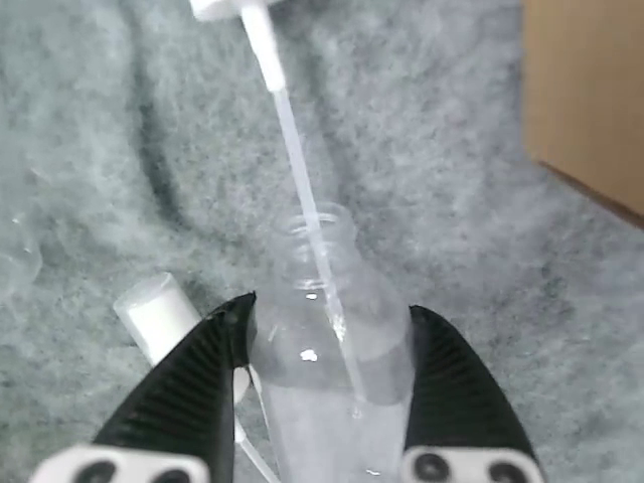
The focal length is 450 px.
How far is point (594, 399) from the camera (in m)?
0.158
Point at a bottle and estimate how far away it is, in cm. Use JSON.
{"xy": [303, 374], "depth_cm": 12.0}
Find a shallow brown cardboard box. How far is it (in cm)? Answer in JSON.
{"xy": [585, 44], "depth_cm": 7.9}
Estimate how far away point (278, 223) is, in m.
0.124
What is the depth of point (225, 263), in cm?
13.2
